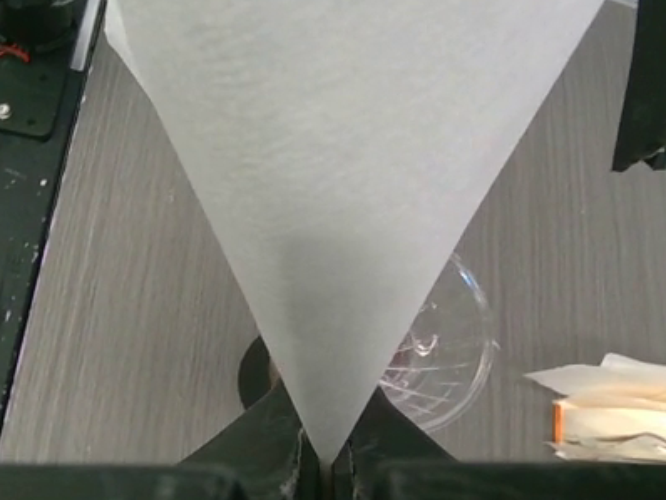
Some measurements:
1. Determine whether the surface at [315, 418] or the surface at [143, 300] is closer to the camera.
the surface at [315, 418]
2. Is the surface at [310, 250] nearer the camera than the surface at [233, 367], or is it the reverse?
the surface at [310, 250]
3. Quick check: how far is the surface at [292, 233] from the surface at [143, 300]?
about 0.447 meters
4. Camera distance of the surface at [292, 233]?
about 0.074 meters
5. What's the camera's distance to the surface at [400, 275]?
about 0.080 meters
6. the depth at the surface at [285, 271]?
about 0.077 meters
